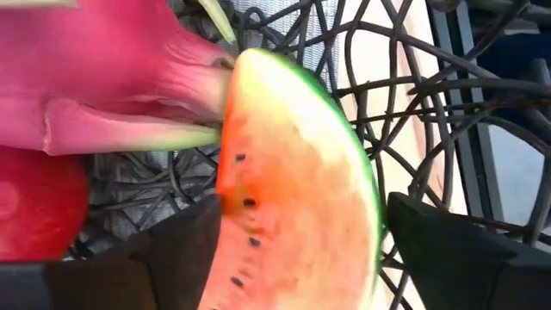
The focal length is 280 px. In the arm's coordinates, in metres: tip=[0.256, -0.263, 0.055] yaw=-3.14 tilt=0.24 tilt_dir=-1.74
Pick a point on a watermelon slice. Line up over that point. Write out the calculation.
Watermelon slice: at (296, 189)
Going straight down, the gripper lands at: (303, 206)
Gap right in the picture ≈ -0.004 m
Gap up in the picture ≈ 0.009 m
Picture right, in the arm's axes = (cos(yaw), sin(yaw)) = (cos(-3.14), sin(-3.14)) = (-1.000, -0.002)
Picture up, in the arm's axes = (-sin(yaw), cos(yaw)) = (0.002, -1.000)
Move = gap right · picture right + gap up · picture up = -0.004 · (-1.000, -0.002) + 0.009 · (0.002, -1.000) = (0.004, -0.009) m
Goal = tip + move = (0.256, -0.263) + (0.004, -0.009) = (0.260, -0.272) m
Distance to move = √(0.004² + (-0.009)²) = 0.010 m
Lined up before moving (within 0.02 m)? 0.010 < 0.02, so yes
